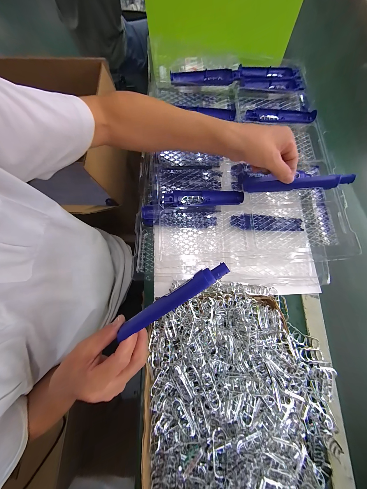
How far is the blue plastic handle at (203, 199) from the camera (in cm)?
38.4
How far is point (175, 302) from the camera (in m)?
0.213
